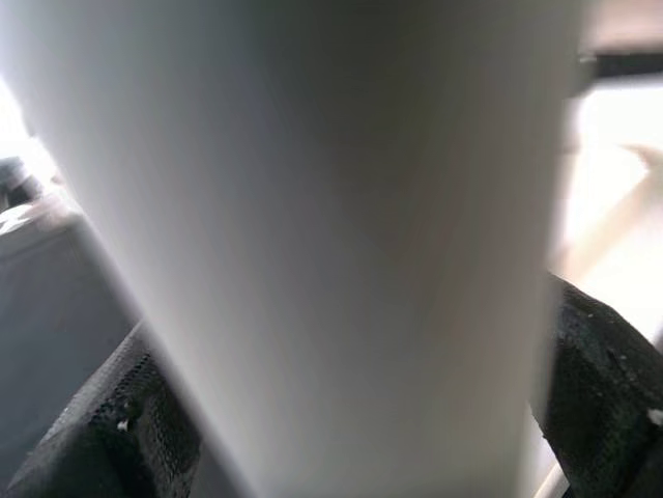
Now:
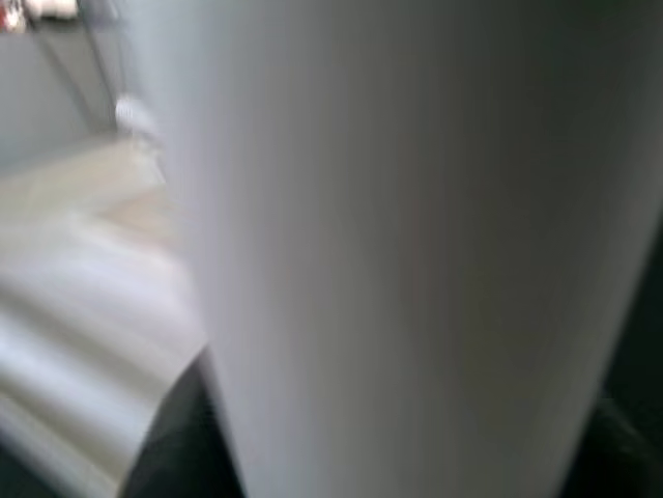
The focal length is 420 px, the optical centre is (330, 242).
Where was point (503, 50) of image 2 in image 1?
out of view
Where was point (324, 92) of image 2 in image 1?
out of view
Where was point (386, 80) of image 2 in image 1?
out of view
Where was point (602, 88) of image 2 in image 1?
out of view
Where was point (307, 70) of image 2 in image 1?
out of view
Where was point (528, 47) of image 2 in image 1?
out of view
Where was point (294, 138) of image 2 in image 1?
out of view
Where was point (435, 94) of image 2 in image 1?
out of view
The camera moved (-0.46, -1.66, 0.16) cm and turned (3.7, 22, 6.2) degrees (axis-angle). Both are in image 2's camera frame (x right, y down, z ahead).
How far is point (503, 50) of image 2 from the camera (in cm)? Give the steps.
Match in image 1: out of view, so can't triangulate
Estimated depth ≈ 3.7 cm
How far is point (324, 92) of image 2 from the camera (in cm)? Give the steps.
Match in image 1: out of view, so can't triangulate
Estimated depth ≈ 4.1 cm
